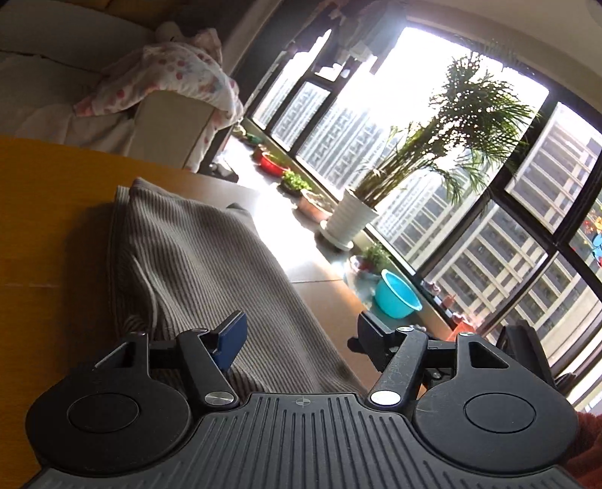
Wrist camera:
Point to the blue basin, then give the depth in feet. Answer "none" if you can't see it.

<396, 296>, 6 feet

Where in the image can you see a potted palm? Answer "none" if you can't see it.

<432, 150>

